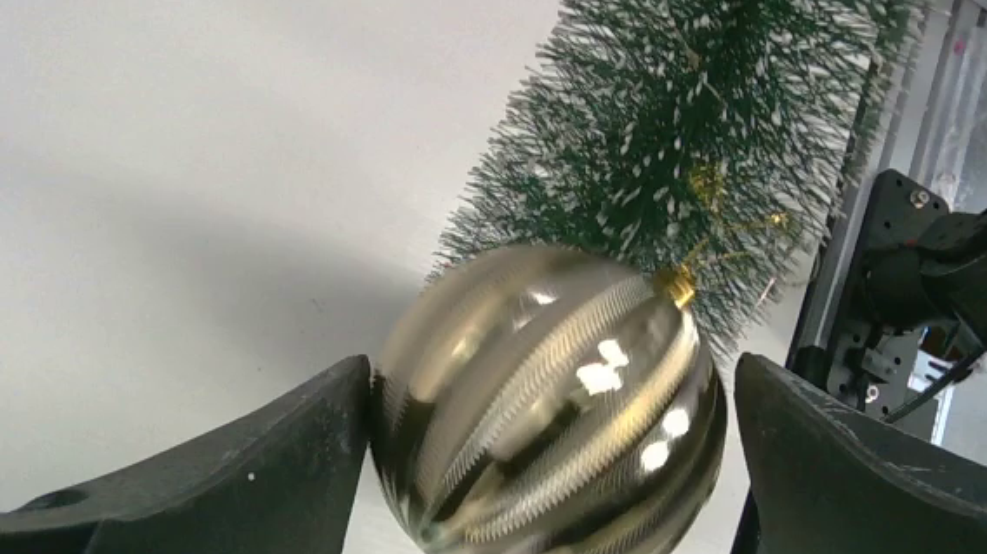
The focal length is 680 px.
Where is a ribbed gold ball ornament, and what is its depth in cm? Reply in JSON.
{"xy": [549, 433], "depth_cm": 11.7}
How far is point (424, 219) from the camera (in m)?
0.43
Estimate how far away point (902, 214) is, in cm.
54.5
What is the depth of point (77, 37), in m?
0.39
